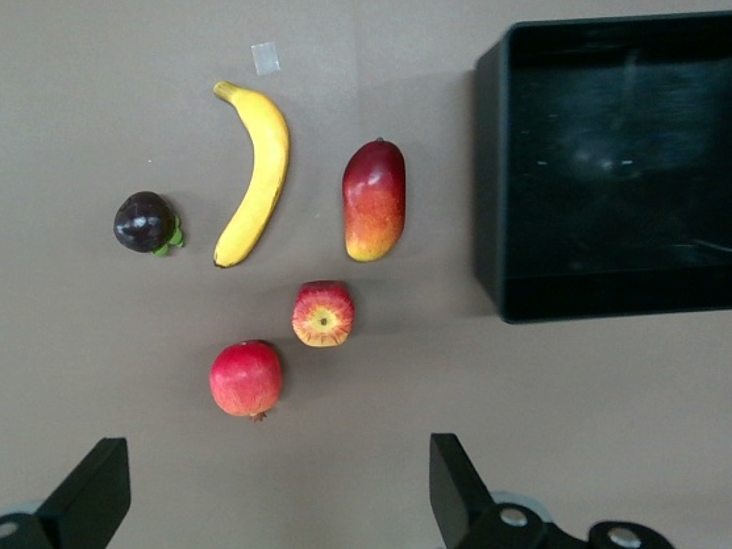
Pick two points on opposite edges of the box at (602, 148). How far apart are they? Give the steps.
True size ≈ 24.9 cm
Edges: (602, 19), (602, 316)
Size in the image = 316 - 19 = 297 px
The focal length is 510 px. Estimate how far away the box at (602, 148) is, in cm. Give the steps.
Distance from the camera = focal length * true size / size in the image = 510 * 24.9 / 297 = 42.8 cm
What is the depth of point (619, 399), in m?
0.583
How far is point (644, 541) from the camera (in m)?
0.093
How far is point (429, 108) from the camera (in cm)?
52.7
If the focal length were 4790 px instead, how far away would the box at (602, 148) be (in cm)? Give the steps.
Distance from the camera = focal length * true size / size in the image = 4790 * 24.9 / 297 = 401.6 cm
